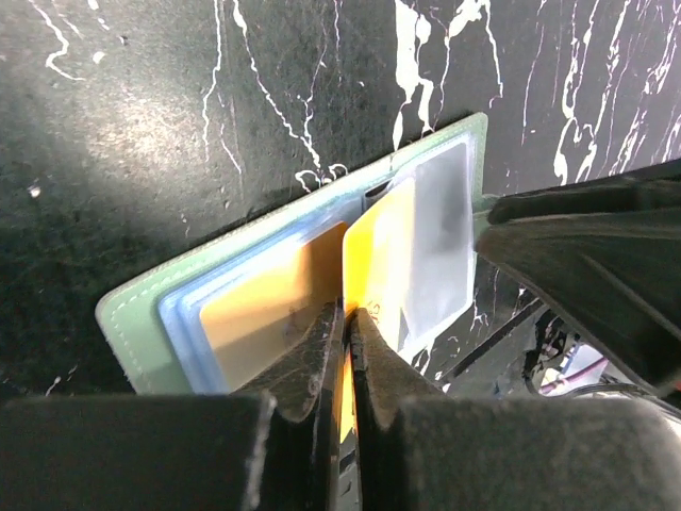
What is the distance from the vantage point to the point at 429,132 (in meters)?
0.172

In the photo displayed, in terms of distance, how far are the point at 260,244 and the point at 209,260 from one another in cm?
1.6

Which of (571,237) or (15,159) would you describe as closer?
(15,159)

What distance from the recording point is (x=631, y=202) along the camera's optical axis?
0.535ft

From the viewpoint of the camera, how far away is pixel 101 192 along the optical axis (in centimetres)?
10.1

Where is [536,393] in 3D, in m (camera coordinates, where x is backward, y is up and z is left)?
(-0.424, -0.130, -0.185)

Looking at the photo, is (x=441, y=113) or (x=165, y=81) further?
(x=441, y=113)

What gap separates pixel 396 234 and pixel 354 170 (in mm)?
28

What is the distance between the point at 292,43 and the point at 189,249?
0.060m

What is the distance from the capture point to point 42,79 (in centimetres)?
8.6

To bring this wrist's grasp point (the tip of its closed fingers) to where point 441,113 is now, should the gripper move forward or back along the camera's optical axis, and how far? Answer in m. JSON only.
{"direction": "forward", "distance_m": 0.023}

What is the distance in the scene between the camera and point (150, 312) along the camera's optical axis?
116 millimetres

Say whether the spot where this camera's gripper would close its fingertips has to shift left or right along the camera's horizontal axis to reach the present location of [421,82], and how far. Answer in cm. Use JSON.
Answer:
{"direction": "right", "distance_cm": 2.7}

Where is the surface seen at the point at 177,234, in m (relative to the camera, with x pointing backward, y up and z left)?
(-0.117, 0.005, 0.041)

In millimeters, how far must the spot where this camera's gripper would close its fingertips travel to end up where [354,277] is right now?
15

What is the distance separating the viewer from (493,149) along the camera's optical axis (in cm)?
20.9

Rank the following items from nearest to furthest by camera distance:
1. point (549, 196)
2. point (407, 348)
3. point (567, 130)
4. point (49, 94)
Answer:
point (49, 94)
point (549, 196)
point (407, 348)
point (567, 130)

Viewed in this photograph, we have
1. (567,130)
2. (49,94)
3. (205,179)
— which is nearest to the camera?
(49,94)

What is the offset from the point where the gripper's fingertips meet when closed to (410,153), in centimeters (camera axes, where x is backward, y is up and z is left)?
(-1.6, 5.6, -2.4)

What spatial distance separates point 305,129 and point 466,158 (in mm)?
85

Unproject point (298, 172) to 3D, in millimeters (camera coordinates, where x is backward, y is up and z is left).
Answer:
(-137, 24, 12)

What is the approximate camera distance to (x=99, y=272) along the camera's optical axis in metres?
0.107

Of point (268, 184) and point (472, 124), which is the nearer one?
point (268, 184)

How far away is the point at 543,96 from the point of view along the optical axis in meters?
0.223

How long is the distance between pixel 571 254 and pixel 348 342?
8.6 centimetres

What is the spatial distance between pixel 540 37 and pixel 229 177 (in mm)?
160

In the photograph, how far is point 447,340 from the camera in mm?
255
